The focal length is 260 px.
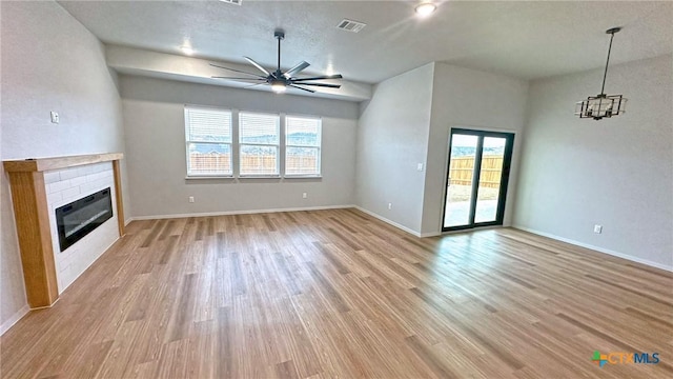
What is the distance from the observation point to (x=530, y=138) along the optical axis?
5.27 metres

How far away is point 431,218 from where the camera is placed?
4.80m

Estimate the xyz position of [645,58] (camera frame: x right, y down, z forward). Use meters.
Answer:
(4.42, -1.88, 3.73)

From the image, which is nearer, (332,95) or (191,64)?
(191,64)

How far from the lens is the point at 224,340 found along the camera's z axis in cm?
203

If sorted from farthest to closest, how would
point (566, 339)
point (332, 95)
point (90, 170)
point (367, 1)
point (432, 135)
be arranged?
point (332, 95) → point (432, 135) → point (90, 170) → point (367, 1) → point (566, 339)

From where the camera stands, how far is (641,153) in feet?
12.6

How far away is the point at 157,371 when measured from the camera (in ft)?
5.69

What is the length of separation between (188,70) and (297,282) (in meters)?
4.16

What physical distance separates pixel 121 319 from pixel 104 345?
1.09 ft

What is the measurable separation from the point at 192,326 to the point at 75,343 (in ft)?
2.60

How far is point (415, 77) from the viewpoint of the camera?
4750 mm

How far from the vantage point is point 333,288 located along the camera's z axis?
286 cm

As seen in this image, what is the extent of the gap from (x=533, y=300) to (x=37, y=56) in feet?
18.3

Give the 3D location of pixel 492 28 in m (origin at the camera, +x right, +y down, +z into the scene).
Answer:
(1.85, -1.90, 3.09)

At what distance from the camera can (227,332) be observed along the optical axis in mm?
2129

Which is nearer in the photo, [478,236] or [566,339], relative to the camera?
[566,339]

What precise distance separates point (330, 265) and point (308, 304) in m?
0.91

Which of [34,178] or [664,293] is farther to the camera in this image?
[664,293]

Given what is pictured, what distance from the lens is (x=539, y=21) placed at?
2.87m

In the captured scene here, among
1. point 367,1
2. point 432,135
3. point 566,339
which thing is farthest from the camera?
point 432,135

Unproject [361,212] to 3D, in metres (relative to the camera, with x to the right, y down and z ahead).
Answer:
(0.62, 0.57, 6.54)

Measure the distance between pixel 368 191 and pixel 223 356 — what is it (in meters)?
4.92
